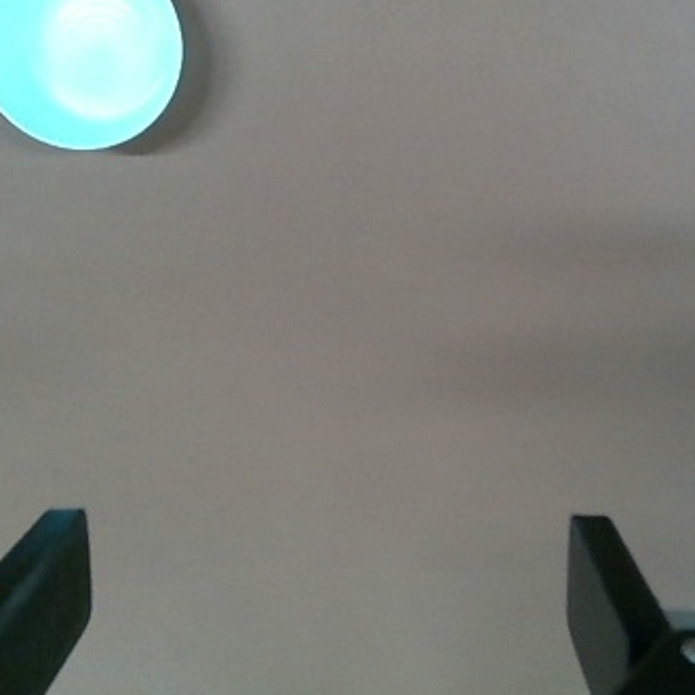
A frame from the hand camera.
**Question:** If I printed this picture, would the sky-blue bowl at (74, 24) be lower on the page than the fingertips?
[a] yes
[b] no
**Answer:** [b]

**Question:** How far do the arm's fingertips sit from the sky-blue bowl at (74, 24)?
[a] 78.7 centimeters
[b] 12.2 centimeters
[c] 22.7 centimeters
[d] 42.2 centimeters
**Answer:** [d]

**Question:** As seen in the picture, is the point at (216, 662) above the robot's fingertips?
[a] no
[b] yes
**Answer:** [a]

